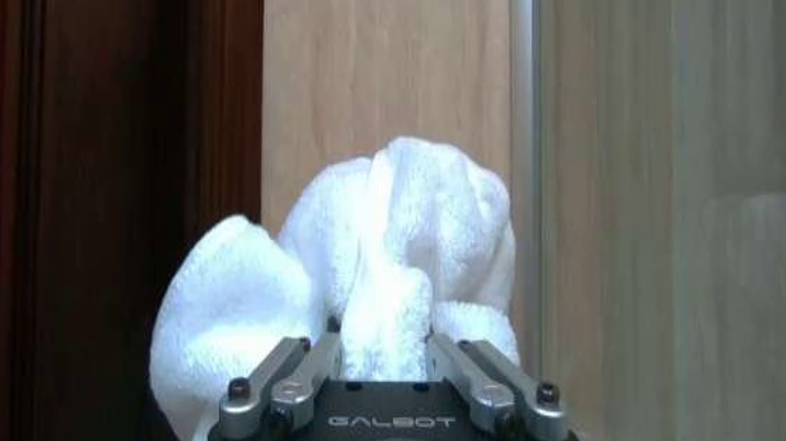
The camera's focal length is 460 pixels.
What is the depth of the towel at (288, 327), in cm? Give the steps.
Actual span ≈ 17.9 cm
Edges: (154, 391), (509, 224)
Span in pixels = √((509 − 154)² + (391 − 224)²) = 392 px
Depth = focal length × actual span ÷ span in pixels = 460 × 17.9 ÷ 392 = 21.0 cm
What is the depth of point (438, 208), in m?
0.219
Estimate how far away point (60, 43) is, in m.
0.494
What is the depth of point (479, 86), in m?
0.777
